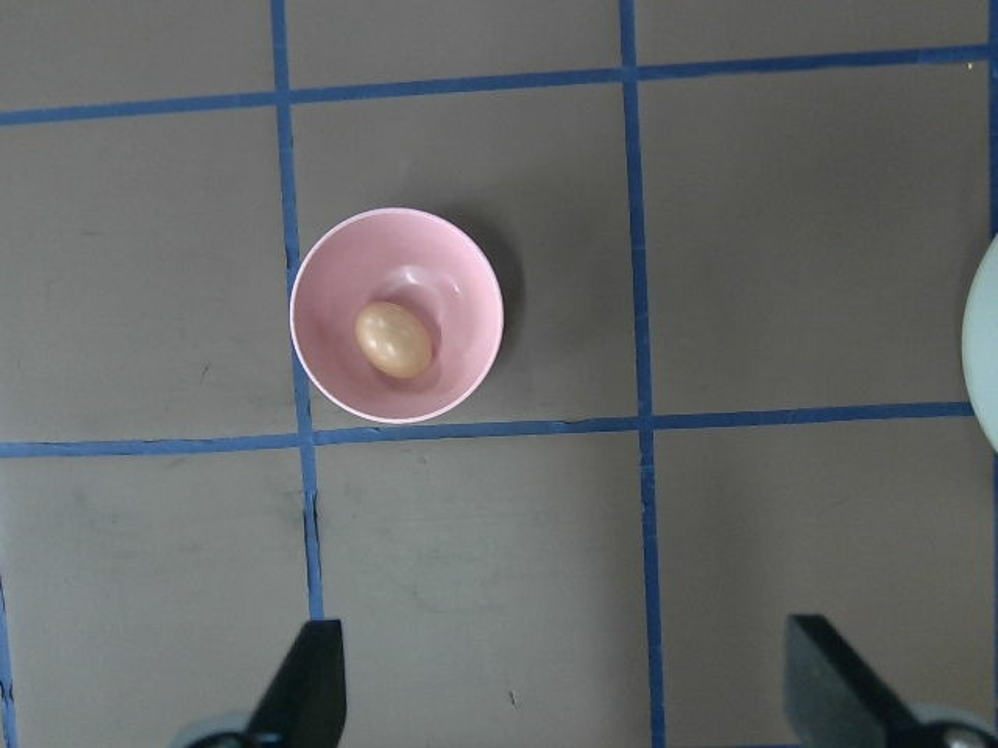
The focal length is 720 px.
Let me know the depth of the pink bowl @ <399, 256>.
about 0.487 m
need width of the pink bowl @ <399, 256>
about 0.135 m
